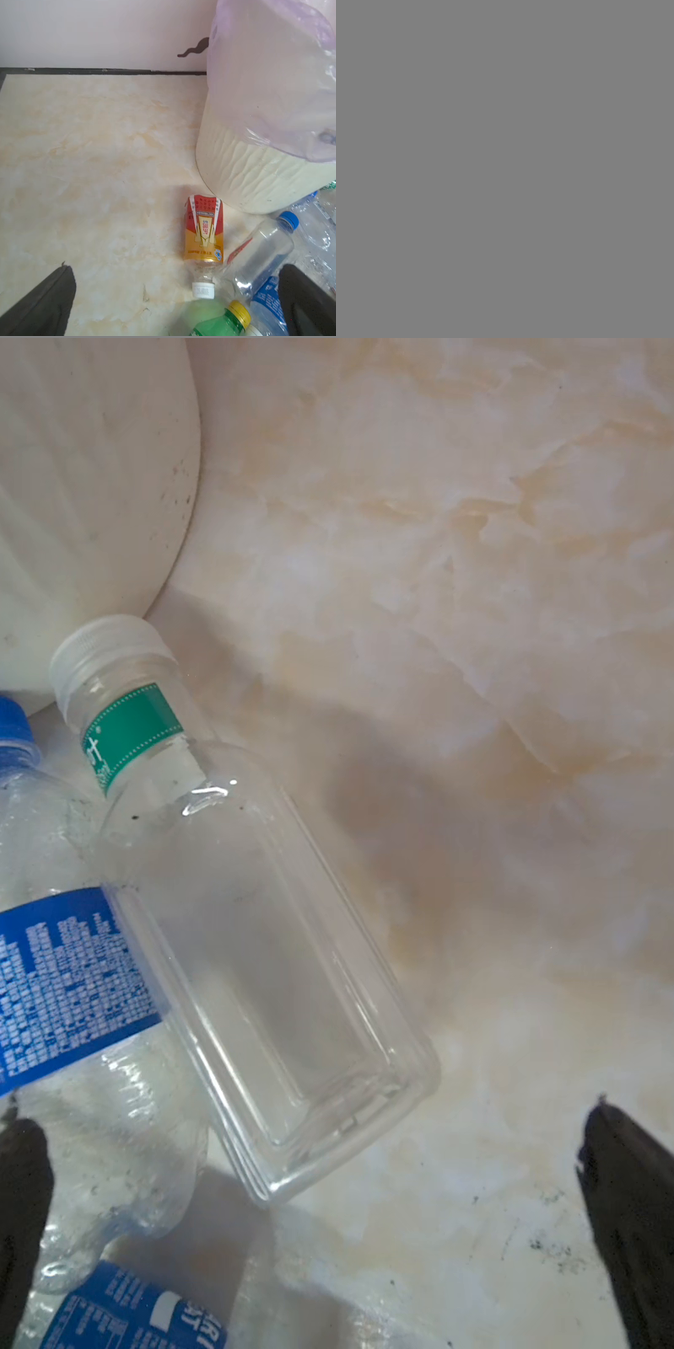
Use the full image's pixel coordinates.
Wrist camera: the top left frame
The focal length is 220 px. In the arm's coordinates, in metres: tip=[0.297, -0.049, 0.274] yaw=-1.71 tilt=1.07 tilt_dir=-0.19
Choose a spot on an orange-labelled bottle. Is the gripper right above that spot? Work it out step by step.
Orange-labelled bottle: pixel (203, 232)
Spot straight below the gripper: (155, 306)
Offset right in the image ≈ 0.065 m
Offset up in the image ≈ 0.082 m
Image right, in the arm's axes = (cos(yaw), sin(yaw)) = (cos(-1.71), sin(-1.71)) = (-0.139, -0.990)
Image up, in the arm's axes = (-sin(yaw), cos(yaw)) = (0.990, -0.139)
Move = offset right * image right + offset up * image up = 0.065 * (-0.139, -0.990) + 0.082 * (0.990, -0.139) = (0.072, -0.076) m
Target = tip + move = (0.297, -0.049) + (0.072, -0.076) = (0.369, -0.125) m
Distance to move = sqrt(0.072^2 + (-0.076)^2) = 0.105 m
Lined up (within 0.02 m)? 0.105 >= 0.02, so no
